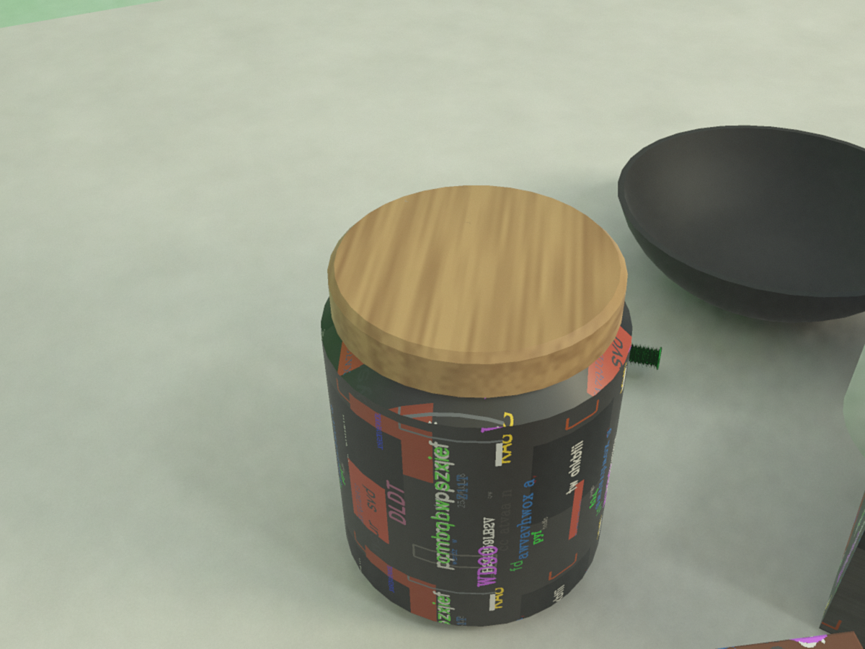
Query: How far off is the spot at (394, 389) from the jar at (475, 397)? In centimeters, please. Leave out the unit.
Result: 2.1
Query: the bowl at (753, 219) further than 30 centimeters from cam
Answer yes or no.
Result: yes
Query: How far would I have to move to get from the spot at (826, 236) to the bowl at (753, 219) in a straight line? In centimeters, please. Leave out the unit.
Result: 3.5
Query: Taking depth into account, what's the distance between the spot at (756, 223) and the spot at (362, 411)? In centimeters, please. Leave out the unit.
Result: 29.1
